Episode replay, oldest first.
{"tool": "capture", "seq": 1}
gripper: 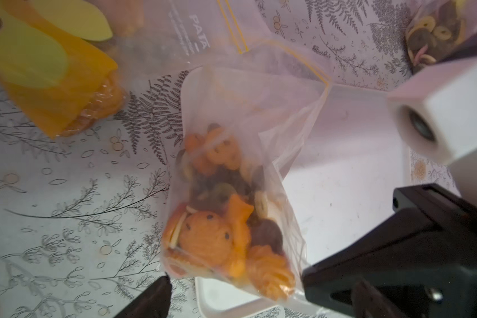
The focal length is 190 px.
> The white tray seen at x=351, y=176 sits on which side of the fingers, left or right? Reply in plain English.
My answer: right.
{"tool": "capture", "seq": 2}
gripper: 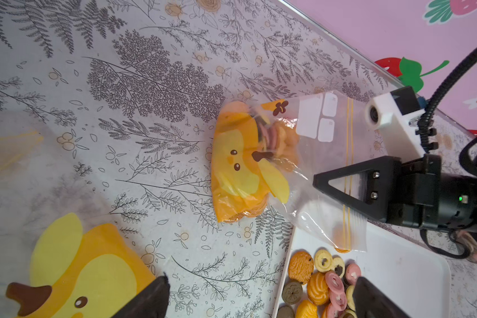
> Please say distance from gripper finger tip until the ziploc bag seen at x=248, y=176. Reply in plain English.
129 millimeters, roughly.
